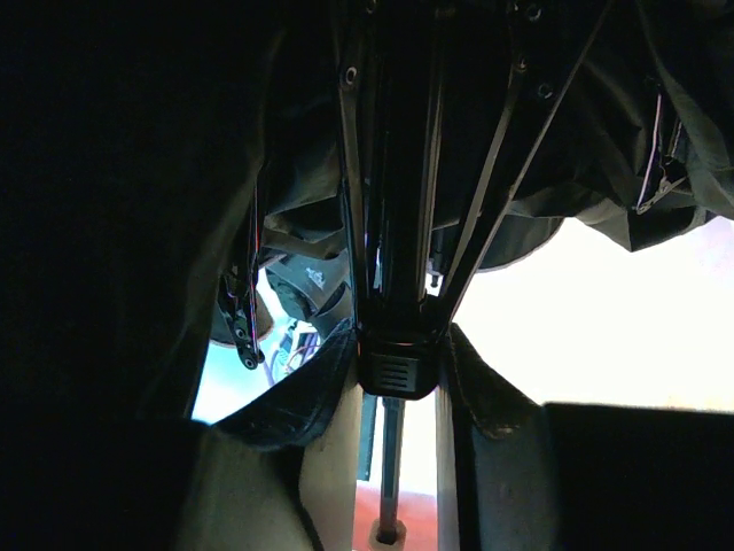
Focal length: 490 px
Measured from the camera, point column 469, row 241 is 11.6 centimetres away.
Of point column 395, row 351 and point column 522, row 62, the camera is farther from point column 395, row 351.
Between point column 639, row 335 and point column 389, row 240, the one lying at greater depth is point column 639, row 335.
The Euclidean distance from point column 469, row 241 to point column 395, row 351 measures 3.3 centimetres.
Judging by eye, point column 724, row 440 is 3.2 centimetres from the camera.
The 3D distance between point column 341, row 486 and point column 639, row 335 comes to 42.2 centimetres.
distance from point column 522, row 62 to point column 389, row 240 is roughly 4.8 centimetres
